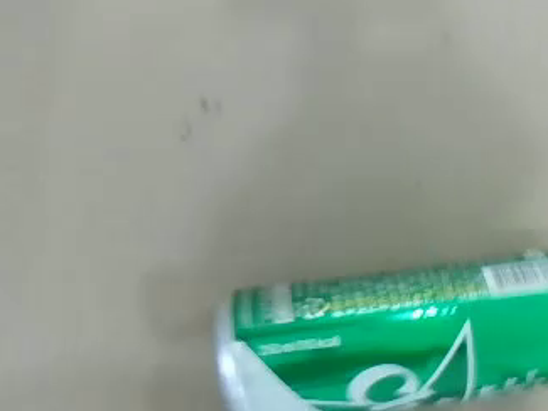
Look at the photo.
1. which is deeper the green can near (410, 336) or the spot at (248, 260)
spot at (248, 260)
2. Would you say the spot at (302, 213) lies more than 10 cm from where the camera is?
Yes
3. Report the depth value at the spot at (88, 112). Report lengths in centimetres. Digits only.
23.5
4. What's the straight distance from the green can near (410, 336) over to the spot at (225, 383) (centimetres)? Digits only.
6.3
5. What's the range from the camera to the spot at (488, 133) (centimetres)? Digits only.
23.2
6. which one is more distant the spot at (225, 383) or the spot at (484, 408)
spot at (484, 408)
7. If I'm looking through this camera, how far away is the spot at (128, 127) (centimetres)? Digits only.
23.6
